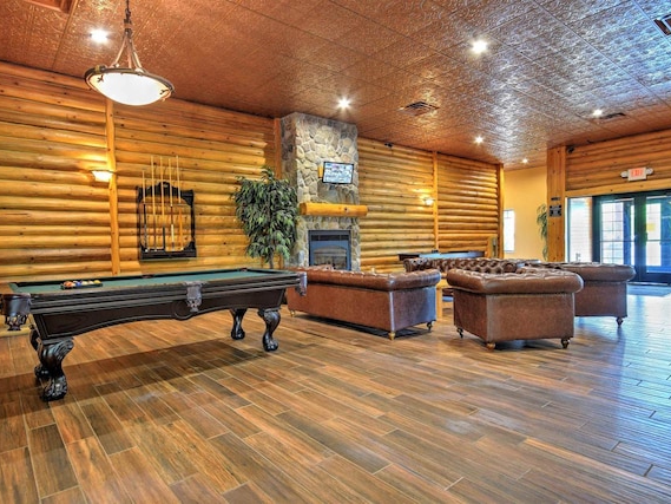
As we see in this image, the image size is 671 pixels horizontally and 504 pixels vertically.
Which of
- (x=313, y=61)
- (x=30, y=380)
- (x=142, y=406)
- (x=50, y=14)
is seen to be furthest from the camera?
(x=313, y=61)

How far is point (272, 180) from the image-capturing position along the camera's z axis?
22.9 ft

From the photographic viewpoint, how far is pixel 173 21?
13.8ft

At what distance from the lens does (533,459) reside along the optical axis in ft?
6.81

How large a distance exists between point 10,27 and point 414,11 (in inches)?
170

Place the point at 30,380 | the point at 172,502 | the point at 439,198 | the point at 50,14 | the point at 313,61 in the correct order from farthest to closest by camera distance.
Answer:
the point at 439,198, the point at 313,61, the point at 50,14, the point at 30,380, the point at 172,502

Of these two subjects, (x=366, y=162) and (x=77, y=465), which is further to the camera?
(x=366, y=162)

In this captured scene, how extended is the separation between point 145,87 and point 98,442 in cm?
273

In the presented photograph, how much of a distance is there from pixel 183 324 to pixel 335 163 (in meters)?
4.12

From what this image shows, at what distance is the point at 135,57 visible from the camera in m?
3.17

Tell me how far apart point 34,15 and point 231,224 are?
12.5ft

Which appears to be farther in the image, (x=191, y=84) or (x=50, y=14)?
(x=191, y=84)

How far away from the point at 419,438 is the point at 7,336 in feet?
17.6

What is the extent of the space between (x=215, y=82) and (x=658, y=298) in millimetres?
8497

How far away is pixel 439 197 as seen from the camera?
10964 mm

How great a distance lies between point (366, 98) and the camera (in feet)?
21.9

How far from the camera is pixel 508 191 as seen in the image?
13776 millimetres

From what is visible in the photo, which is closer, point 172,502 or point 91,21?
point 172,502

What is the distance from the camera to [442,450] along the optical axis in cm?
219

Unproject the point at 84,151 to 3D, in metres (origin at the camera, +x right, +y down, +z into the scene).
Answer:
(-3.55, -1.42, 5.60)

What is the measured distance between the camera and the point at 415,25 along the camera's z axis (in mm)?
4401

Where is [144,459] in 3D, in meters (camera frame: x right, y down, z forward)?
(-1.02, 1.11, 2.13)

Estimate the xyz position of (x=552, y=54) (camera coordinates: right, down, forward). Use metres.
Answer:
(2.77, -2.52, 5.20)
